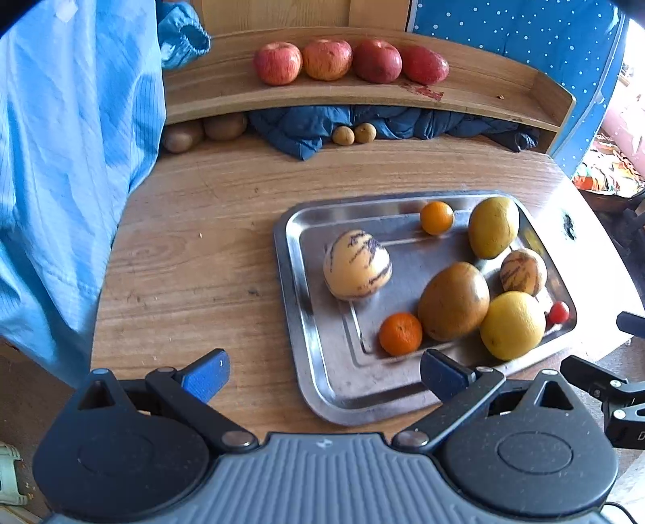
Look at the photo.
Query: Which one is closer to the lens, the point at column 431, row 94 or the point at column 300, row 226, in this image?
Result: the point at column 300, row 226
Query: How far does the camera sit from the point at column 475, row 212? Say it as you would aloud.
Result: twenty-seven centimetres
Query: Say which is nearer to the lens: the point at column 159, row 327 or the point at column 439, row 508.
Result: the point at column 439, row 508
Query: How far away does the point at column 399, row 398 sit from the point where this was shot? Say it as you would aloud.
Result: twenty centimetres
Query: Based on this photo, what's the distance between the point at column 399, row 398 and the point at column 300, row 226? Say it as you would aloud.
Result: eighteen centimetres
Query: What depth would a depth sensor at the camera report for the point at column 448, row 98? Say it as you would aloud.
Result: thirty-four centimetres
